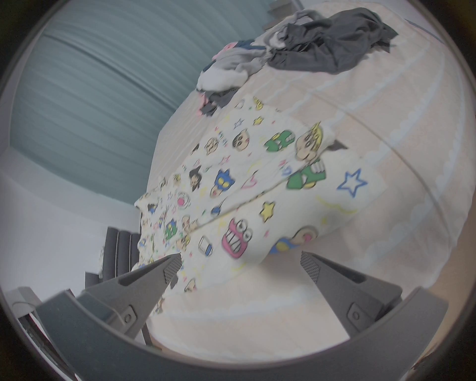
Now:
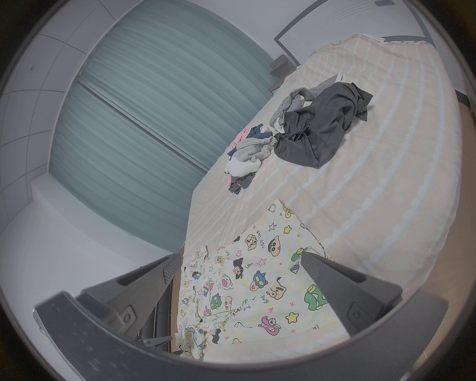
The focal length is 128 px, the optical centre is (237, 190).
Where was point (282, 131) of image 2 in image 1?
[282, 45]
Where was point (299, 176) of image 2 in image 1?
[308, 80]
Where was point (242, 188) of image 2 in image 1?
[219, 107]
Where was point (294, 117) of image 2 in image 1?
[299, 30]
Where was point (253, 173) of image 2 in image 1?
[237, 88]
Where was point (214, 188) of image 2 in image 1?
[182, 120]
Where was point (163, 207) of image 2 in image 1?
[127, 155]
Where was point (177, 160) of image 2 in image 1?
[142, 96]
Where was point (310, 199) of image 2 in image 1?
[331, 101]
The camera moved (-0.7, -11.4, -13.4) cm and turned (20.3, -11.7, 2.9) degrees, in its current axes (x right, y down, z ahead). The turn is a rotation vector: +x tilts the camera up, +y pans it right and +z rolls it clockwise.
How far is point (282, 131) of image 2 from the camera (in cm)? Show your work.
In image 1: (282, 45)
Lens distortion: too large to triangulate
Depth by eye ≈ 52.2 cm
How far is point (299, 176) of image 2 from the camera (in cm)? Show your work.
In image 1: (308, 80)
Lens distortion: too large to triangulate
Depth by eye ≈ 35.7 cm
